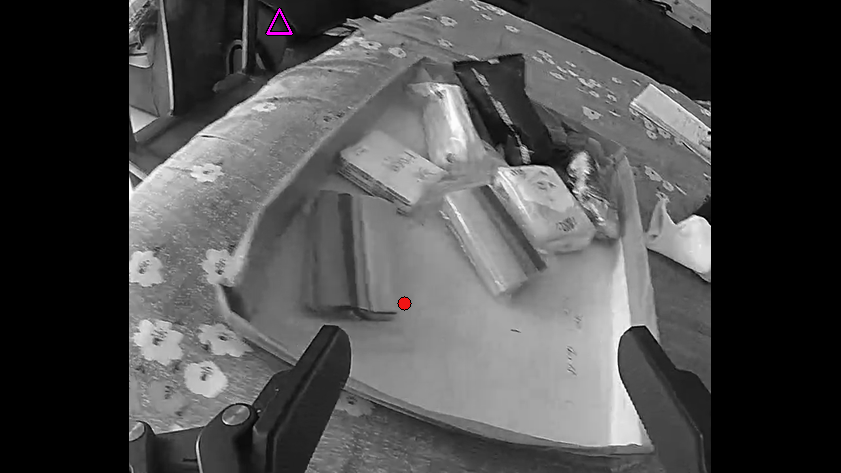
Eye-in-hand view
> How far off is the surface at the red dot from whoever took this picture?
22.8 centimetres.
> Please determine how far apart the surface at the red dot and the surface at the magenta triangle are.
124.9 centimetres.
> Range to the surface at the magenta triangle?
112.8 centimetres.
